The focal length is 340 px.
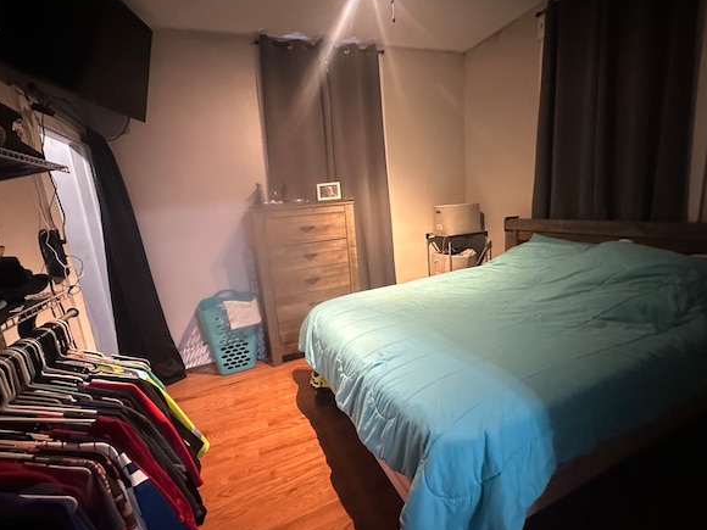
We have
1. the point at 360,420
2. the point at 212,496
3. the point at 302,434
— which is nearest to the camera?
the point at 360,420

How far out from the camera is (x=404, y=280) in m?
3.43

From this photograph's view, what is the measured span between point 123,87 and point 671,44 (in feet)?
9.92

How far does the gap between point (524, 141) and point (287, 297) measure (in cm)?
231

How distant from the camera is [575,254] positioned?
2128 mm

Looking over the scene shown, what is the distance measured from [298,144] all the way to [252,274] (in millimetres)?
1159

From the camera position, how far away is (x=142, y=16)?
2215 millimetres

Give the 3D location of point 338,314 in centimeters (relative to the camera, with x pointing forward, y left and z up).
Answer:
(180, 8, -26)

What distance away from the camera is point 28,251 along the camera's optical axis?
126 centimetres

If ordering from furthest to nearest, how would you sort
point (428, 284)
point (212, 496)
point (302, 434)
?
point (428, 284), point (302, 434), point (212, 496)

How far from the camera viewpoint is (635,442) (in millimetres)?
1380

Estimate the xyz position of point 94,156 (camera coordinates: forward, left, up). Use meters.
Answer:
(2.17, 1.68, 0.70)

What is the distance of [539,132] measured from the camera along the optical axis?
2.57 meters

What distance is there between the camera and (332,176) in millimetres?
2927

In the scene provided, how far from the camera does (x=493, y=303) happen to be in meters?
1.78

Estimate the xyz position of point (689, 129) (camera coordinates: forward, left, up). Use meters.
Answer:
(1.88, -1.81, 0.73)

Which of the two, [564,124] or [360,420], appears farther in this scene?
[564,124]

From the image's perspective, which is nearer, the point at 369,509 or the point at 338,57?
the point at 369,509

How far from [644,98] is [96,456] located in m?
2.87

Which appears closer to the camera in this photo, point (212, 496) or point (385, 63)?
point (212, 496)

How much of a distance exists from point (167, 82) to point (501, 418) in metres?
2.94

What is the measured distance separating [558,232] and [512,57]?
1.50 m

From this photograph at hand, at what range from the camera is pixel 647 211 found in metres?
2.08
